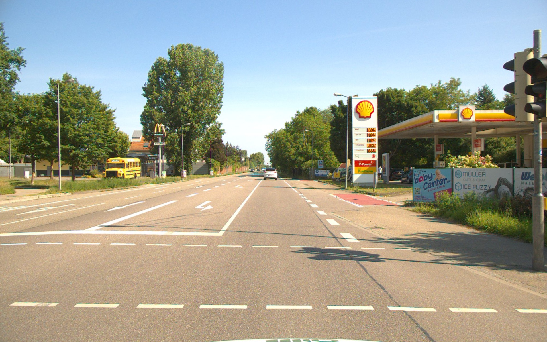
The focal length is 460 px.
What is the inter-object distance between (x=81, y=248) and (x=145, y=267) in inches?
88.5

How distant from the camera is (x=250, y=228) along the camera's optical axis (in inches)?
459

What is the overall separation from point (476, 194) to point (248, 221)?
816 cm

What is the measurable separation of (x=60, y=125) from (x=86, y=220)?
30331mm

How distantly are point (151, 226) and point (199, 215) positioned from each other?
3.06 m

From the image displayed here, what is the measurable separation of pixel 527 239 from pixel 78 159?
3872cm

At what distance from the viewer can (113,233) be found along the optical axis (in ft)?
34.5

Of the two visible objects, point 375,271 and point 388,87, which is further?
point 388,87

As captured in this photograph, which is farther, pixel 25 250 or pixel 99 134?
pixel 99 134

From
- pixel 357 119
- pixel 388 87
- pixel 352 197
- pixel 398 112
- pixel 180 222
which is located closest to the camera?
pixel 180 222

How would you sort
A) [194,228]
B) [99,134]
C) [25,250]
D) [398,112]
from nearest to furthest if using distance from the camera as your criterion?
[25,250], [194,228], [99,134], [398,112]

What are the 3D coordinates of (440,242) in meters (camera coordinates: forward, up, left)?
(9.85, -1.51, -3.47)

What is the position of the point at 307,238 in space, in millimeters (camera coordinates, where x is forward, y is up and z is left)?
(10237, -1480, -662)

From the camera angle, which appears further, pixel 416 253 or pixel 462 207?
pixel 462 207

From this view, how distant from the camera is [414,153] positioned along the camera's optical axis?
6903 cm

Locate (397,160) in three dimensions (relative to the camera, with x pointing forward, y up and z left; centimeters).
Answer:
(7640, 131, -1982)

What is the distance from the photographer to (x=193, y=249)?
28.6 feet

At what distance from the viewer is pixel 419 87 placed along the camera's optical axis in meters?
70.4

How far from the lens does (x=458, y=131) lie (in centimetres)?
4506

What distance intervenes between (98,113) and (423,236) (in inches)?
1553

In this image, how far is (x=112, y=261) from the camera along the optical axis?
7.45 m

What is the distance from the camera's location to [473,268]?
733cm

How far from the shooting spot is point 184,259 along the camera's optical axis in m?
7.69
